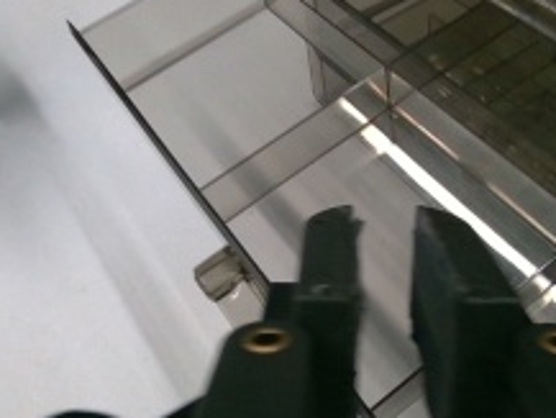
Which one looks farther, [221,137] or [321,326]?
[221,137]

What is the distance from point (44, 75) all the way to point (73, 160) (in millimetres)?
73

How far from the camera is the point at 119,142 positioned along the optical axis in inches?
11.08

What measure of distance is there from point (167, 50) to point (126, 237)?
0.282 feet

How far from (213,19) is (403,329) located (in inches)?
5.21

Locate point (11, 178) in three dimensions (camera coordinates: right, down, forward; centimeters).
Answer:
(-12.7, -1.5, 28.0)

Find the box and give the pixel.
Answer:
(552, 134)

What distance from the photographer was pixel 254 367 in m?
0.064

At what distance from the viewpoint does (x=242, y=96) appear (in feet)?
0.940

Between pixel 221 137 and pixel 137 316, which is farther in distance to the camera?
pixel 221 137

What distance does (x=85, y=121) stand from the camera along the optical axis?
0.295m

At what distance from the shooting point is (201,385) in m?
0.201

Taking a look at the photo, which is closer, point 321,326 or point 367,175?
point 321,326

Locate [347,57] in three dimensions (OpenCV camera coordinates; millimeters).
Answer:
(29, -62, 229)

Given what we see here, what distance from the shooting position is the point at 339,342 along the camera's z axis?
0.242 ft

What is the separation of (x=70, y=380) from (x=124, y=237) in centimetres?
6.3

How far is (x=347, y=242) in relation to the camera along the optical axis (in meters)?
0.089

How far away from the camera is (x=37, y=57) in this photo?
0.333 meters
